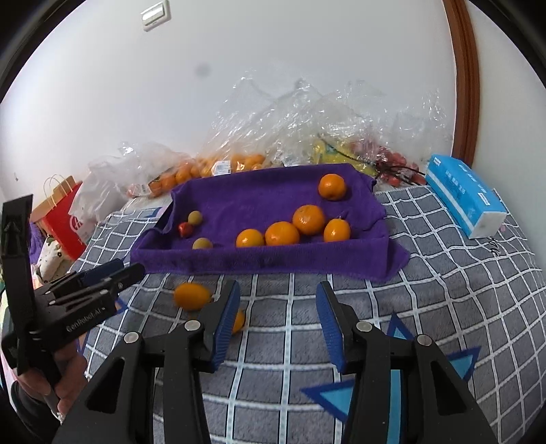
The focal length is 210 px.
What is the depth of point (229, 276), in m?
0.242
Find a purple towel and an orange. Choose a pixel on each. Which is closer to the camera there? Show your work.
Purple towel: at (238, 202), depth ≈ 36.4 cm
Orange: at (310, 219), depth ≈ 25.9 cm
Depths: 25.9 < 36.4
Answer: orange
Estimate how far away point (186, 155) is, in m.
0.497
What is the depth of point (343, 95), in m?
0.278
